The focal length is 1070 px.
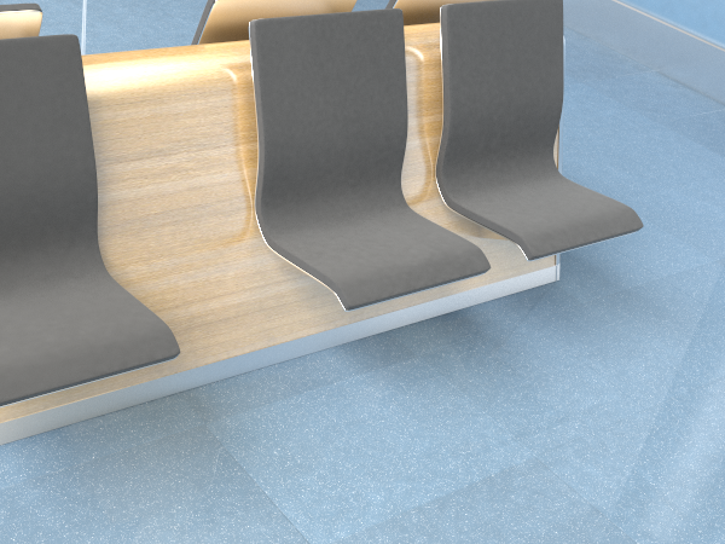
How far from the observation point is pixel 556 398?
3117 mm

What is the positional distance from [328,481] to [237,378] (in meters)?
0.45

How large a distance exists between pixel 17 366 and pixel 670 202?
306cm

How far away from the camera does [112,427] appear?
2.64m

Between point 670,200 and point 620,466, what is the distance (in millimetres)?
1855

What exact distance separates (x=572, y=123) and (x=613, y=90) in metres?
0.63

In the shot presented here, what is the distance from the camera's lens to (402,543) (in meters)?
2.49

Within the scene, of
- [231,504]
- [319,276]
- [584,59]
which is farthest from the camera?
[584,59]

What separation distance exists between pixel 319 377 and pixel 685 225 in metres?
1.96

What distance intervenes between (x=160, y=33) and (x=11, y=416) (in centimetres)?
294

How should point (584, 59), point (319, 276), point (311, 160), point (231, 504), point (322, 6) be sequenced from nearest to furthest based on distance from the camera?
point (231, 504), point (319, 276), point (311, 160), point (322, 6), point (584, 59)

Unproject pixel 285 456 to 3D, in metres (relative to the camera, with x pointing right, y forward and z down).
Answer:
(-0.19, 2.67, 0.46)

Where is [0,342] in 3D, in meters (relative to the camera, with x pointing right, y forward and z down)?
(-0.76, 2.20, 0.15)

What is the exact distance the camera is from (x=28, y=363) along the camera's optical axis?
215 cm

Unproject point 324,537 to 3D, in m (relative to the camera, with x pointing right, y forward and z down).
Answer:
(-0.09, 2.46, 0.62)

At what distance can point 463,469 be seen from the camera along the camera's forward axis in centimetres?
276

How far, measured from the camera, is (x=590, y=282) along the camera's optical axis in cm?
375

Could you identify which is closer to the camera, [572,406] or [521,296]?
[572,406]

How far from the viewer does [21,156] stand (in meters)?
2.35

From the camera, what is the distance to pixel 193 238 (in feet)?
9.06

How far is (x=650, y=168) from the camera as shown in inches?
186

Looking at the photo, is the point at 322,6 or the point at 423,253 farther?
the point at 322,6

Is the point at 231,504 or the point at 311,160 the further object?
the point at 311,160
